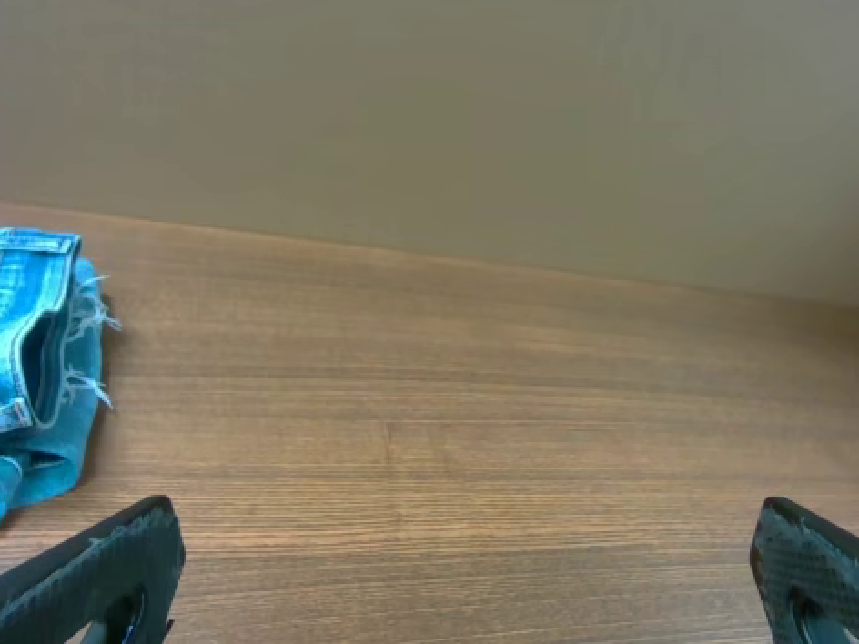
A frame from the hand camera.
I need the distance from the fingertips to the jeans seen at (0, 317). Measure in meters. Round it.
=> 0.31m
